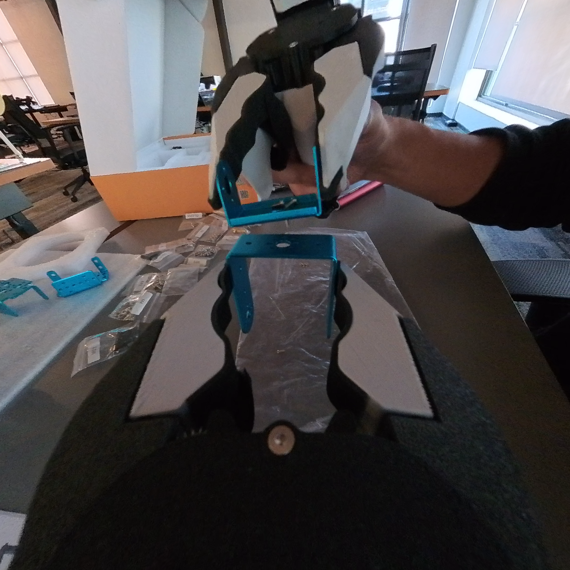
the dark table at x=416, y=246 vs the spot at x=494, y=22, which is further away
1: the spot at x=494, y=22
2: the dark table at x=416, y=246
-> 1
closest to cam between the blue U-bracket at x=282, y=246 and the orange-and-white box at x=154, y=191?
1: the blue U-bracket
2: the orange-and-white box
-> 1
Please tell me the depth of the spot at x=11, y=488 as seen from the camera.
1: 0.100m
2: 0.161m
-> 2
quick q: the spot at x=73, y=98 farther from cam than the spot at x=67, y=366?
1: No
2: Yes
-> 2
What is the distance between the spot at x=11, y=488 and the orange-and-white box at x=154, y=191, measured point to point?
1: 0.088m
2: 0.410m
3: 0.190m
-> 2
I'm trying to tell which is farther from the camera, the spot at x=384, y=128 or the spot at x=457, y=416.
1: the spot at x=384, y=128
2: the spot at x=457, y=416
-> 1
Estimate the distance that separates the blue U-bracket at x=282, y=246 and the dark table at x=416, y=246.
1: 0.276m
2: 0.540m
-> 1
